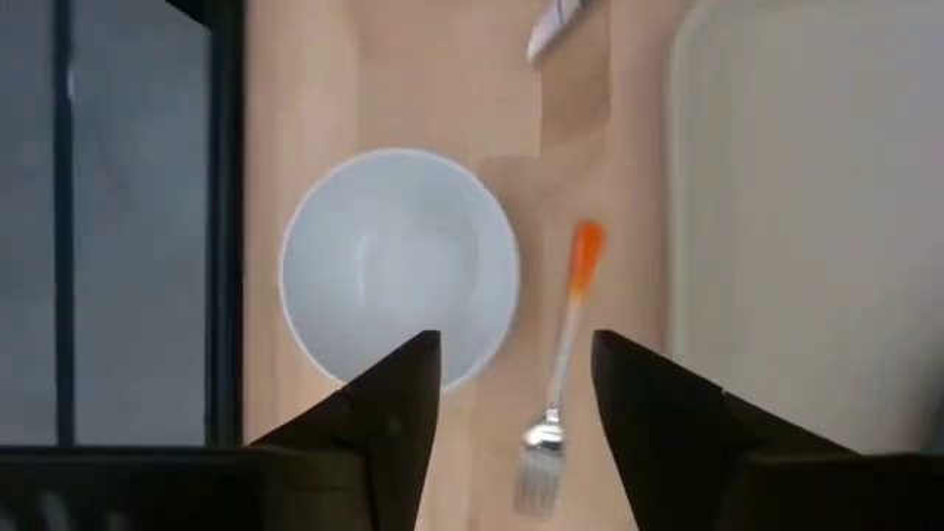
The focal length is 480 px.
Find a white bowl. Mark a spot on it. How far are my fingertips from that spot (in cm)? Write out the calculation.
Where the fingertips would meet: at (520, 353), depth: about 11.0 cm
White bowl: at (398, 266), depth: about 35.2 cm
Forward = object depth - fingertip depth = 35.2 - 11.0 = 24.2 cm
Right of the fingertips: about -6.7 cm
Down from the fingertips: about -2.2 cm
Straight-line distance = sqrt(forward^2 + right^2 + down^2) = sqrt(24.2^2 + (-6.7)^2 + (-2.2)^2) = 25.2 cm
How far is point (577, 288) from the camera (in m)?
0.33
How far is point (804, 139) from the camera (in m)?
0.30
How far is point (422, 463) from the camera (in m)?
0.09
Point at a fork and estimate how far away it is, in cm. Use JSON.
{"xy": [558, 368], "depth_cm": 32.8}
